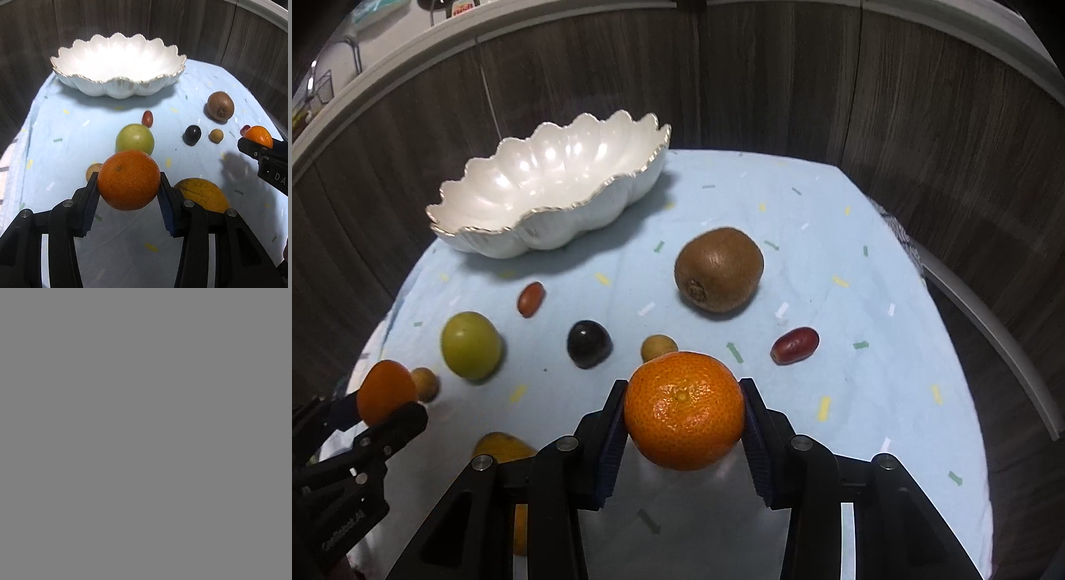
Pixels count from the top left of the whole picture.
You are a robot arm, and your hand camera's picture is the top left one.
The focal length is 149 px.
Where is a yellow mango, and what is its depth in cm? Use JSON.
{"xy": [202, 194], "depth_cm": 13.1}
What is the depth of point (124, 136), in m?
0.169
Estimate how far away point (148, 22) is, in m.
0.550
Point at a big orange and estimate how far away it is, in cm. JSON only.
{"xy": [128, 180], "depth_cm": 8.8}
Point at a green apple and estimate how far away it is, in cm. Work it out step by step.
Pixel: (134, 138)
Opposite edges: (116, 137), (154, 140)
Size in the image = √((154 − 116)² + (140 − 137)²) = 38 px
True size ≈ 4.5 cm
Distance from the camera = focal length × true size ÷ size in the image = 149 × 4.5 ÷ 38 = 17.6 cm
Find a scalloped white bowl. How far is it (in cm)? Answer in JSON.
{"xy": [118, 86], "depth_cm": 20.1}
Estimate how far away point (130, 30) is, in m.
0.530
